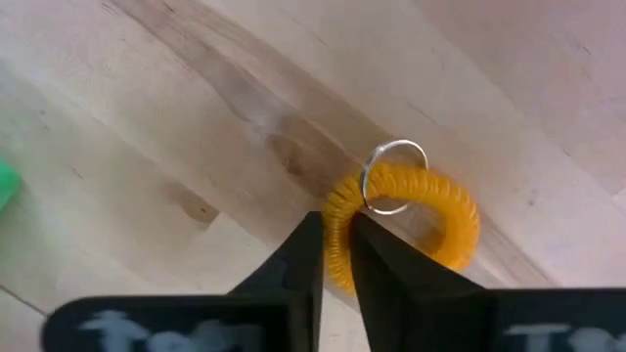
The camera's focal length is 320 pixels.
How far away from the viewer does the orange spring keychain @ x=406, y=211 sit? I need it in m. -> 0.105 m
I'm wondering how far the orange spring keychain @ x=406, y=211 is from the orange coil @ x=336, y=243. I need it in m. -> 0.025 m
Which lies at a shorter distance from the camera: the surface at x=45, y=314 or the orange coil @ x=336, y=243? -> The orange coil @ x=336, y=243
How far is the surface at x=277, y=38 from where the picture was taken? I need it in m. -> 0.091 m
